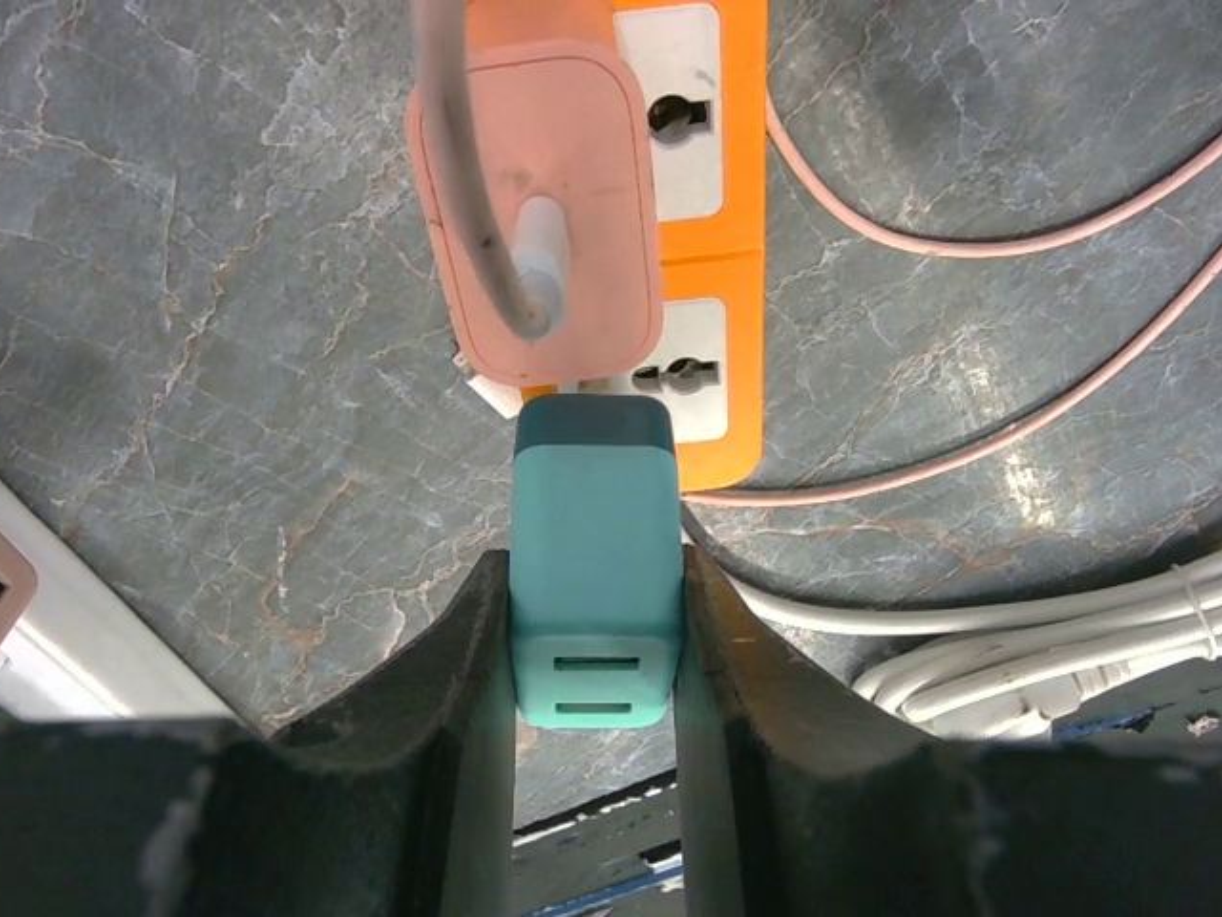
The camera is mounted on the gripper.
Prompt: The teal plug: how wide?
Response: 2.6 cm

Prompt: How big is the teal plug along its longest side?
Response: 5.3 cm

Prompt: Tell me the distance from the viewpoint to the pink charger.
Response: 9.1 cm

